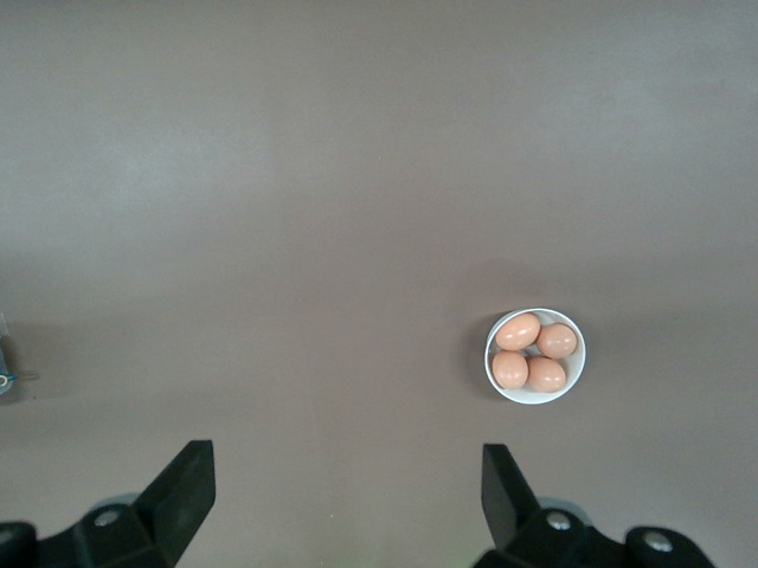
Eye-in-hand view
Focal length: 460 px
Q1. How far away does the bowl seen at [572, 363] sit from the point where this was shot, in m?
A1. Approx. 0.538 metres

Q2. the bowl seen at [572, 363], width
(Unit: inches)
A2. Approx. 4.6 inches

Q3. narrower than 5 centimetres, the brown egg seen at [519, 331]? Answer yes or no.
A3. Yes

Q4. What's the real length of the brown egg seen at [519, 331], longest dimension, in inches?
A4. Approx. 2.3 inches

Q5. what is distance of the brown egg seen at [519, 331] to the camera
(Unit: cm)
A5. Approx. 53.5 centimetres

